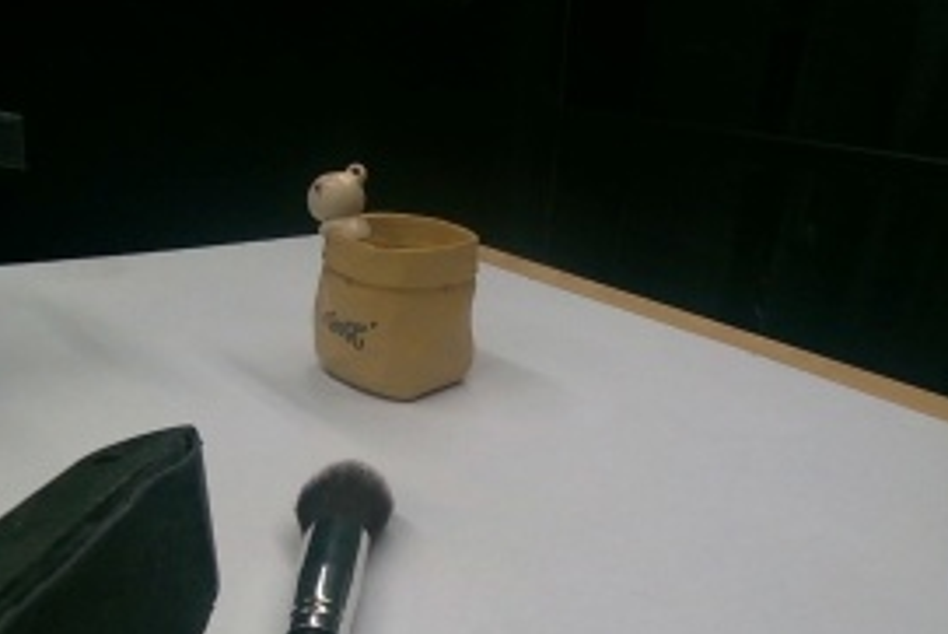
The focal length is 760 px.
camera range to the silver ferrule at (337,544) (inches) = 9.3
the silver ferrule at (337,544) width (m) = 0.016
